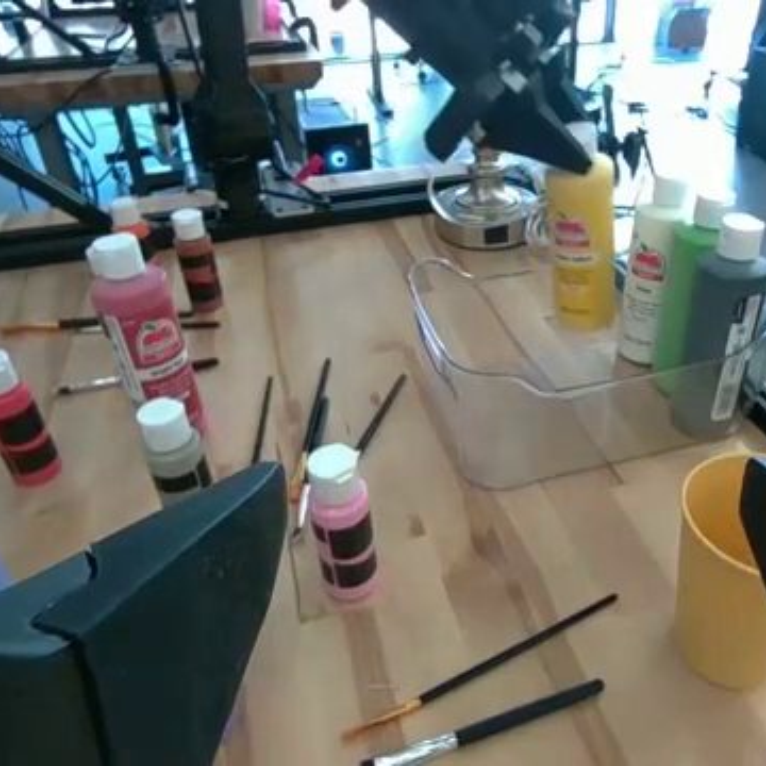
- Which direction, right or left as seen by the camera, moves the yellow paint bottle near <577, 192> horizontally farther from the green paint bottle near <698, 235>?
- Left.
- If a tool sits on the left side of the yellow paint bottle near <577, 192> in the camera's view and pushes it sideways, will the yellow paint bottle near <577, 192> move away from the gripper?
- Yes.
